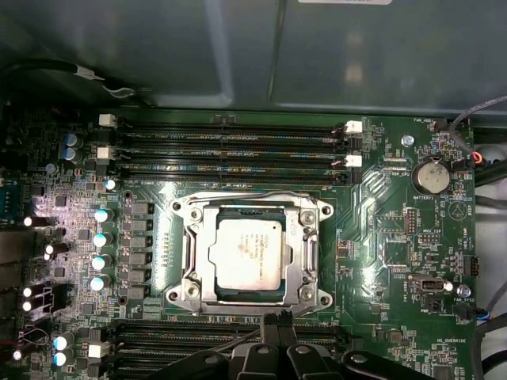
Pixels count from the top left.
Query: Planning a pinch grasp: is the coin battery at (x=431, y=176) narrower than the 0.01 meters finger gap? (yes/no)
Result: No
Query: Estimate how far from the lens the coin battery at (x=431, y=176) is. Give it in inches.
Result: Approx. 7.6 inches
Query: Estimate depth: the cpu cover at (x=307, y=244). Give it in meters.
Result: Approx. 0.191 meters
